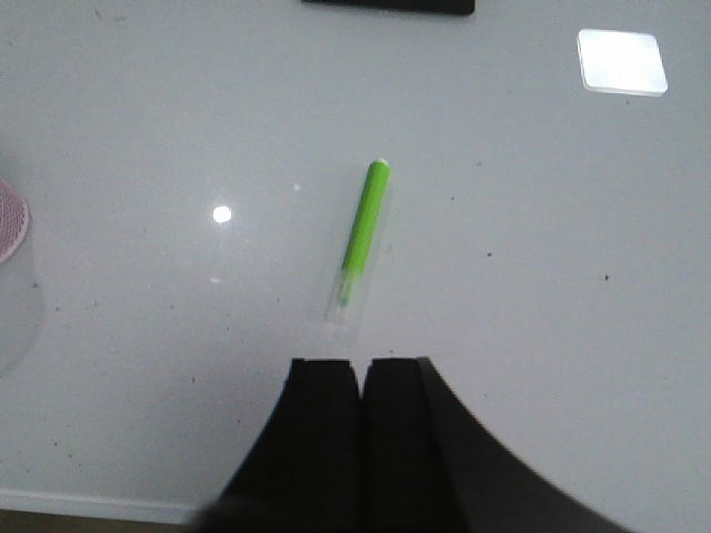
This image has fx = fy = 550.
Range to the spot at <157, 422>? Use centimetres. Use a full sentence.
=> Seen from the camera, the spot at <157, 422> lies at a depth of 32.7 cm.
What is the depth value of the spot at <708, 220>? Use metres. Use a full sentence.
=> In this image, the depth of the spot at <708, 220> is roughly 0.407 m.
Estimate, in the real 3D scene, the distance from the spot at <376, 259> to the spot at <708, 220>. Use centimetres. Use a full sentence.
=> In the real scene, the spot at <376, 259> and the spot at <708, 220> are separated by 24.9 cm, point to point.
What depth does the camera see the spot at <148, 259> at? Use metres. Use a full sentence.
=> The camera sees the spot at <148, 259> at a depth of 0.376 m.
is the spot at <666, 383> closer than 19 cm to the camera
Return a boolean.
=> False
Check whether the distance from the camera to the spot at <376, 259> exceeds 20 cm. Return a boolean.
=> True
